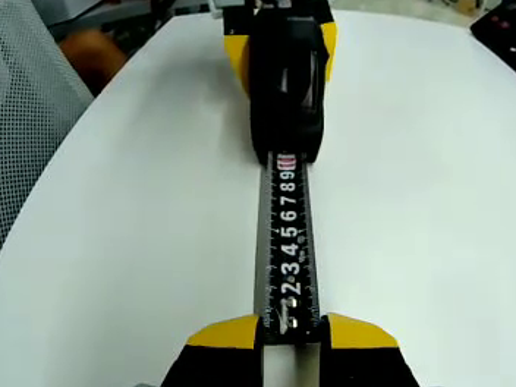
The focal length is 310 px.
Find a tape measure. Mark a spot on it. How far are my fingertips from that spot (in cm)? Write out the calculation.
Where the fingertips would meet: pixel (302, 302), depth ≈ 12.5 cm
Tape measure: pixel (290, 315), depth ≈ 11.5 cm
Forward = object depth − fingertip depth = 11.5 − 12.5 = -1.0 cm
Right of the fingertips ≈ -0.5 cm
Down from the fingertips ≈ 0.1 cm
Straight-line distance = √(forward² + right² + down²) = √((-1.0)² + (-0.5)² + 0.1²) = 1.1 cm
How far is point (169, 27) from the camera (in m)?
0.425
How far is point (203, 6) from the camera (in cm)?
85.2
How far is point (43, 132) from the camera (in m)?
0.216
